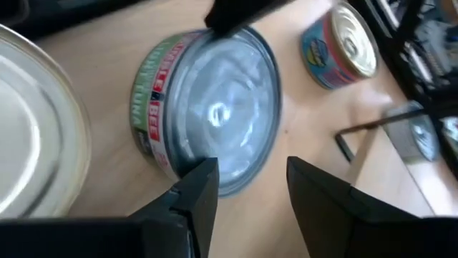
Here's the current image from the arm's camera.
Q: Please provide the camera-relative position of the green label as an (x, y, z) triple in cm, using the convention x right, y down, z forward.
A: (-3.6, -2.9, 11.4)
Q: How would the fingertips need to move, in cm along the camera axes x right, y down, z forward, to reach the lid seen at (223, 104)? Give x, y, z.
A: (-1.2, -3.0, 0.7)
